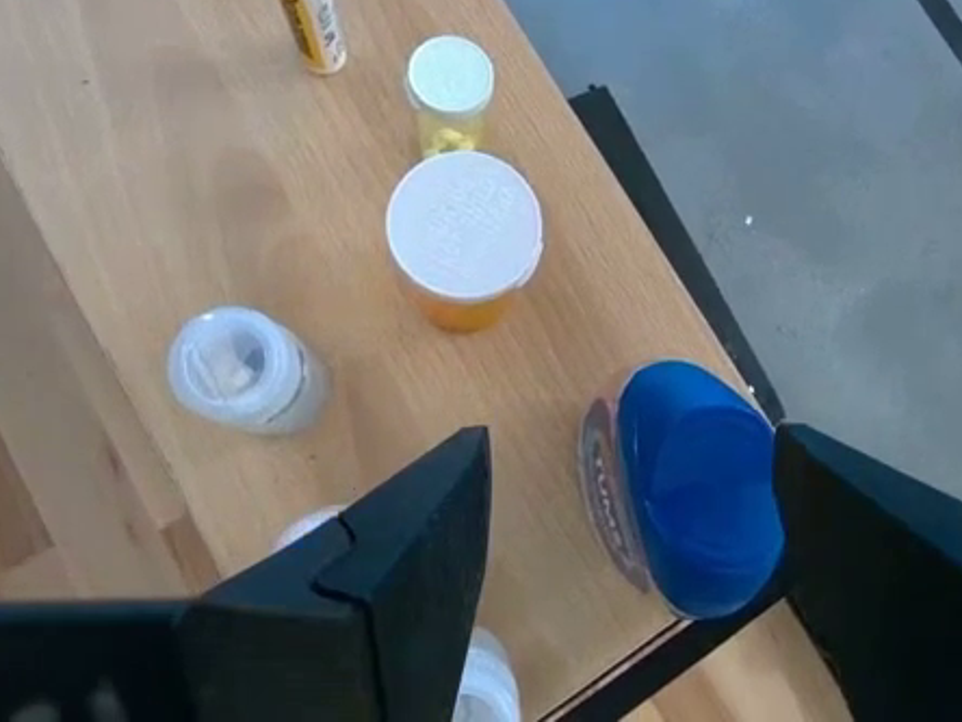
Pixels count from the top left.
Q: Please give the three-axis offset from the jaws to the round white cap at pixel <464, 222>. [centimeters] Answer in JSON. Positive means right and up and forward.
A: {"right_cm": -4.3, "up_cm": 1.4, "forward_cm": 10.7}
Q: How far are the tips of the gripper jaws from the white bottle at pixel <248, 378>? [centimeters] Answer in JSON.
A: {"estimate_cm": 13.2}
